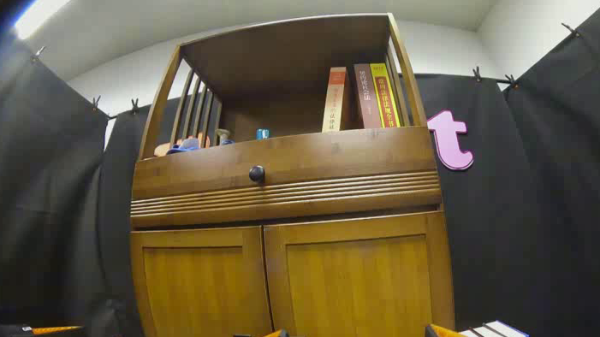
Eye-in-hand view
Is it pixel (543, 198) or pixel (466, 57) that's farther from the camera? pixel (466, 57)
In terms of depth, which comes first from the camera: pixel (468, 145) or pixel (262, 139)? pixel (262, 139)
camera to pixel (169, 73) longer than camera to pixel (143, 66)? No.
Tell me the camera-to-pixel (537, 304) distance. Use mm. 646
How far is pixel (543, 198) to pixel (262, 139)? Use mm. 1138
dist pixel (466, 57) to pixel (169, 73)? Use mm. 2132
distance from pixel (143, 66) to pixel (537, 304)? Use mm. 3327
